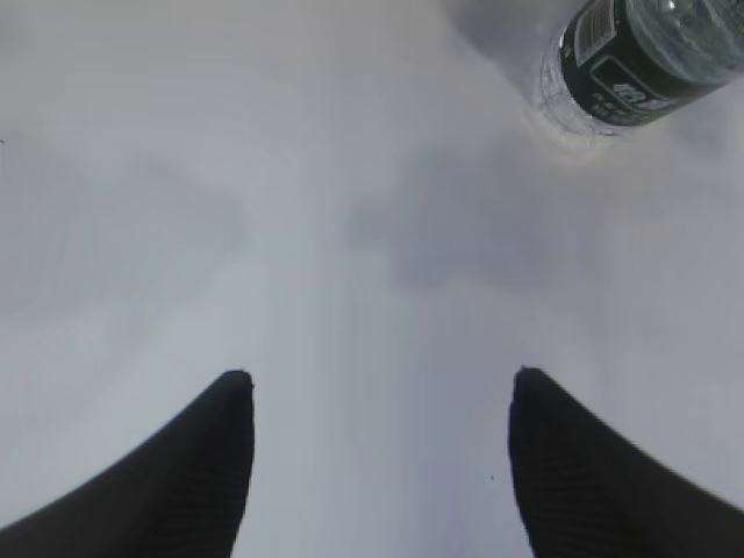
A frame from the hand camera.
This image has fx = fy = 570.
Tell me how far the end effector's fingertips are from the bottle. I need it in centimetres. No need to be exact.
~16 centimetres

